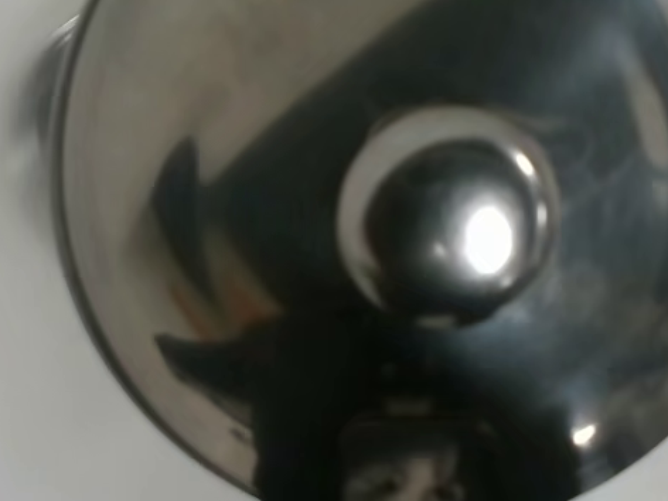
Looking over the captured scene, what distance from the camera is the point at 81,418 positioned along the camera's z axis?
0.254 metres

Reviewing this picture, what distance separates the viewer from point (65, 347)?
256 mm

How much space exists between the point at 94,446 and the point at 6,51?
0.390 ft

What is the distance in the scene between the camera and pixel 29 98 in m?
0.262

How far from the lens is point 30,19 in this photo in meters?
0.263

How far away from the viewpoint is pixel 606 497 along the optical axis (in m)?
0.236

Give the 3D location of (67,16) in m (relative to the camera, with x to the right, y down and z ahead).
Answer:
(-0.078, -0.069, 0.261)

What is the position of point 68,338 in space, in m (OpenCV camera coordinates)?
(-0.077, 0.026, 0.256)

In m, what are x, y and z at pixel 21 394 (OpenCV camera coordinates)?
(-0.090, 0.042, 0.256)

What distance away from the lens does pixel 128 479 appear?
25.1cm

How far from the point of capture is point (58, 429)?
0.834ft

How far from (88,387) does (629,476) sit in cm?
15.6

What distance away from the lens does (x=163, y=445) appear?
0.251 metres

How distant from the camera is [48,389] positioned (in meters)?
0.255
